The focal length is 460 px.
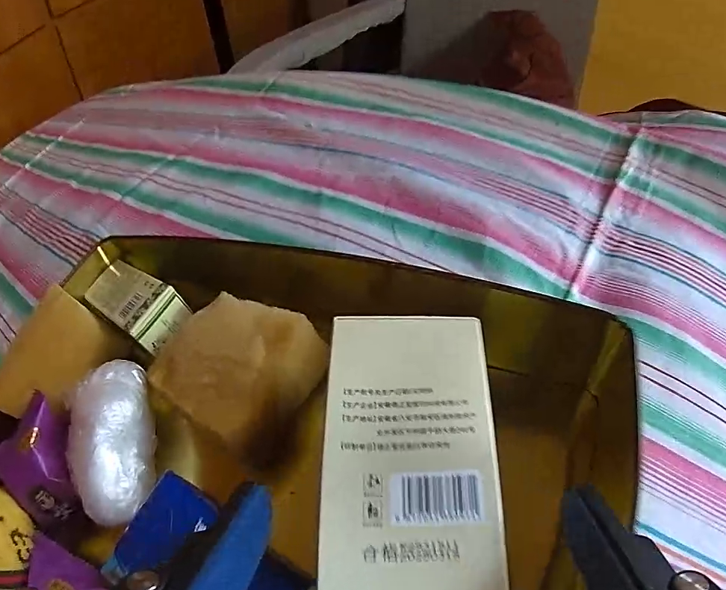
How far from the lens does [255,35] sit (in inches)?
43.24

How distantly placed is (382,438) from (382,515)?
23 millimetres

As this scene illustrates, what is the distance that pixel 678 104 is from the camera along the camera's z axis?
14.00 inches

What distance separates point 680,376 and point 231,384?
208 millimetres

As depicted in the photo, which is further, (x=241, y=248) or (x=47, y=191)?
(x=47, y=191)

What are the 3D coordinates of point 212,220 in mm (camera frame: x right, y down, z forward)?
(-107, -54, 312)

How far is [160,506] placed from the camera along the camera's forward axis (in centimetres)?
14.3

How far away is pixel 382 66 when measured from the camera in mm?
939

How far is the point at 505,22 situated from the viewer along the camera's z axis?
0.699 metres

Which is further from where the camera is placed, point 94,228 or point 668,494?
point 94,228

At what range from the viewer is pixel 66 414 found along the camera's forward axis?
0.180 meters

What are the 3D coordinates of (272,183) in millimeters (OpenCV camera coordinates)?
(-67, -83, 329)

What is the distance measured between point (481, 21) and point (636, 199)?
0.654 metres

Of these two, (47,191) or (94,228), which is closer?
(94,228)

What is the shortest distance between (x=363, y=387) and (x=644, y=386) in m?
0.141

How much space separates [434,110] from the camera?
14.40 inches

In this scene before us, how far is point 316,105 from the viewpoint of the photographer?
40.3cm

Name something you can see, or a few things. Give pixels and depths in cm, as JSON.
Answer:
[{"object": "cream box", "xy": [413, 476], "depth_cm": 11.7}]
